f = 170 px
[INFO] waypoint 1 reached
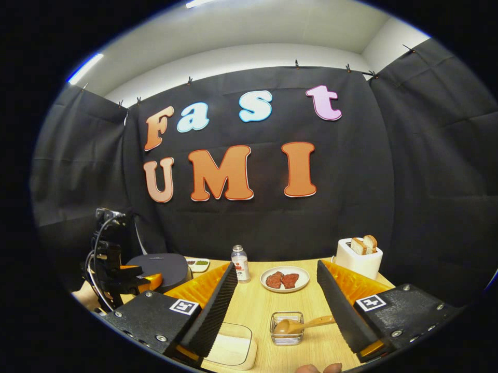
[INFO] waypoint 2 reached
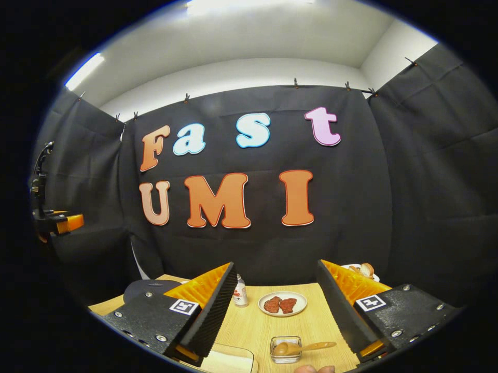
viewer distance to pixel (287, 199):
79 cm
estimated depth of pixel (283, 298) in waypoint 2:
56 cm
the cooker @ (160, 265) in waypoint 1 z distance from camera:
39 cm
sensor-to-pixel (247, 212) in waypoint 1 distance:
84 cm
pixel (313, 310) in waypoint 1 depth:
33 cm
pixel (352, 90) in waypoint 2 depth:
81 cm
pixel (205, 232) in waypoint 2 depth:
85 cm
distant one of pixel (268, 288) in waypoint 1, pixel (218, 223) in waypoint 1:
pixel (218, 223) in waypoint 1
